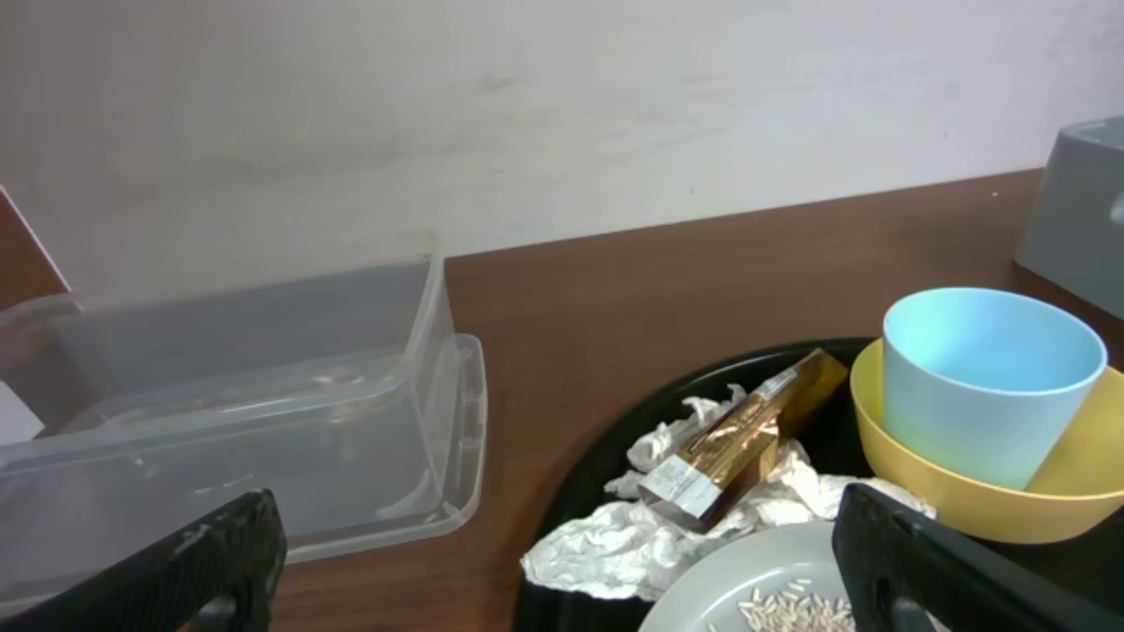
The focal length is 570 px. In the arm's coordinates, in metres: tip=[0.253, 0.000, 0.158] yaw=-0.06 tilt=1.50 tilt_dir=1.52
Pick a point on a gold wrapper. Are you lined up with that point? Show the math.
Gold wrapper: at (699, 481)
Where the gripper would land if lowered straight down: below the image
Error right in the image ≈ 0.045 m
Error up in the image ≈ 0.119 m
Image right, in the arm's axes = (cos(yaw), sin(yaw)) = (cos(-0.06), sin(-0.06)) = (0.998, -0.060)
Image up, in the arm's axes = (-sin(yaw), cos(yaw)) = (0.060, 0.998)
Move = error right × image right + error up × image up = 0.045 × (0.998, -0.060) + 0.119 × (0.060, 0.998) = (0.052, 0.116) m
Target = tip + move = (0.253, 0.000) + (0.052, 0.116) = (0.305, 0.116) m
Distance to move = √(0.052² + 0.116²) = 0.127 m
Lined up (within 0.02 m)? 0.127 ≥ 0.02, so no
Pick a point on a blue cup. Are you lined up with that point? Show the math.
Blue cup: at (996, 362)
Where the gripper would land if lowered straight down: below the image
Error right in the image ≈ 0.189 m
Error up in the image ≈ 0.151 m
Image right, in the arm's axes = (cos(yaw), sin(yaw)) = (cos(-0.06), sin(-0.06)) = (0.998, -0.060)
Image up, in the arm's axes = (-sin(yaw), cos(yaw)) = (0.060, 0.998)
Move = error right × image right + error up × image up = 0.189 × (0.998, -0.060) + 0.151 × (0.060, 0.998) = (0.198, 0.139) m
Target = tip + move = (0.253, 0.000) + (0.198, 0.139) = (0.451, 0.139) m
Distance to move = √(0.198² + 0.139²) = 0.242 m
Lined up (within 0.02 m)? 0.242 ≥ 0.02, so no
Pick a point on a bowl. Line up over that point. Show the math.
Bowl: at (977, 506)
Where the gripper would land if lowered straight down: below the image
Error right in the image ≈ 0.155 m
Error up in the image ≈ 0.098 m
Image right, in the arm's axes = (cos(yaw), sin(yaw)) = (cos(-0.06), sin(-0.06)) = (0.998, -0.060)
Image up, in the arm's axes = (-sin(yaw), cos(yaw)) = (0.060, 0.998)
Move = error right × image right + error up × image up = 0.155 × (0.998, -0.060) + 0.098 × (0.060, 0.998) = (0.161, 0.089) m
Target = tip + move = (0.253, 0.000) + (0.161, 0.089) = (0.414, 0.089) m
Distance to move = √(0.161² + 0.089²) = 0.184 m
Lined up already (within 0.02 m)? 0.184 ≥ 0.02, so no
